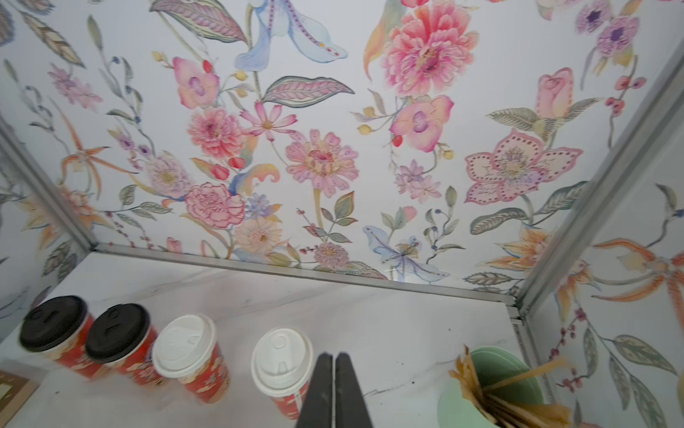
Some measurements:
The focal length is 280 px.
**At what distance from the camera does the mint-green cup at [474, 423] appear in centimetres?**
roughly 39.3 cm

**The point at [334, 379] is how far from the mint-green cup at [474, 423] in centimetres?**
roughly 42.3 cm

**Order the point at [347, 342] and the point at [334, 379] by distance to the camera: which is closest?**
the point at [334, 379]

